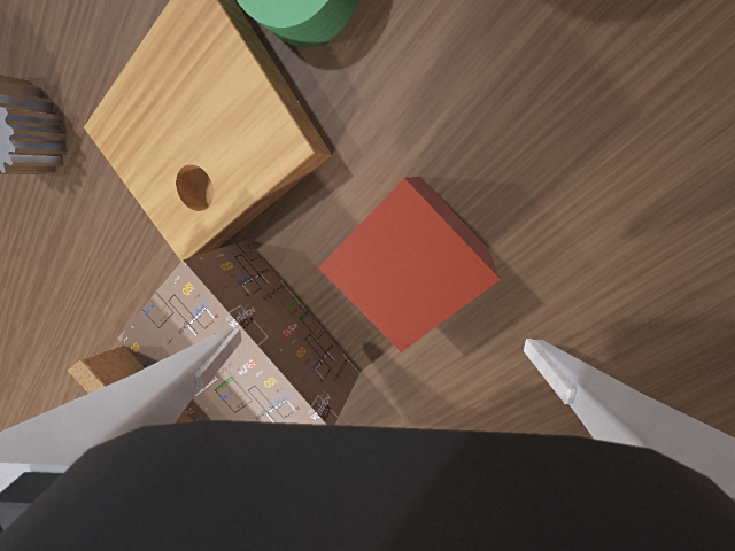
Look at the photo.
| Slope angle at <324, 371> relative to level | 90 deg |
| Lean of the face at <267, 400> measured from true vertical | 90 deg |
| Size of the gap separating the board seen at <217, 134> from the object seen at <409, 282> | 4 centimetres |
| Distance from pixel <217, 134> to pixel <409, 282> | 11 centimetres |
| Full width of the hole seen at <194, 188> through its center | 2 centimetres |
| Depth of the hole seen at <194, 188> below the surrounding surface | 1 centimetre |
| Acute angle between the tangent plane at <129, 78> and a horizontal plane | 0 deg |
